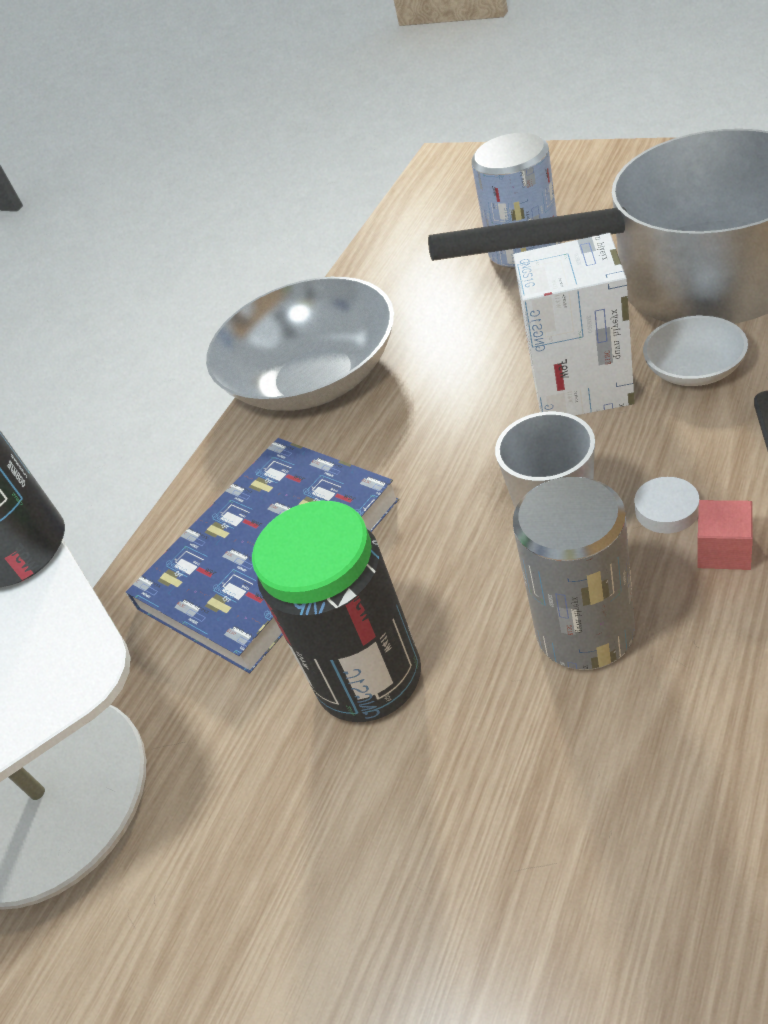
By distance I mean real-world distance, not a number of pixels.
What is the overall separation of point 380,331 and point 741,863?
0.56m

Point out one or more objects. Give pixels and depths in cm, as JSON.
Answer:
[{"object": "cap", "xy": [667, 504], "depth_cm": 68.3}, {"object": "block", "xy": [725, 534], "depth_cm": 62.6}]

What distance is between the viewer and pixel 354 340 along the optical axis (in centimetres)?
92.3

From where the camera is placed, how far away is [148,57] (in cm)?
400.8

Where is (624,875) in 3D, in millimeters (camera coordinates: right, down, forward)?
(135, 203, 526)

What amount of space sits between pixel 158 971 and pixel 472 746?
22.9 centimetres

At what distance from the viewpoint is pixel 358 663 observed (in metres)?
0.58

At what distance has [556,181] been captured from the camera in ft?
3.45

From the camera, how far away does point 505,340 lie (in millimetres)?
880

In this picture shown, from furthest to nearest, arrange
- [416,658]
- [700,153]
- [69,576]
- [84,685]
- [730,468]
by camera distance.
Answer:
[700,153], [730,468], [416,658], [69,576], [84,685]

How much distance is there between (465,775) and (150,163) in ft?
10.18

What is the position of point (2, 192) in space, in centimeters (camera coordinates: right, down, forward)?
(-129.2, -108.2, 318.6)

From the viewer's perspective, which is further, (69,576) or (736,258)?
(736,258)

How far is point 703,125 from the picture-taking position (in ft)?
8.30

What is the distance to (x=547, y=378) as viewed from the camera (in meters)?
0.76

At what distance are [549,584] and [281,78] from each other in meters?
3.39

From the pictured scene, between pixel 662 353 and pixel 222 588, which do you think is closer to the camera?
pixel 222 588

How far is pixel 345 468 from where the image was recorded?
776 mm
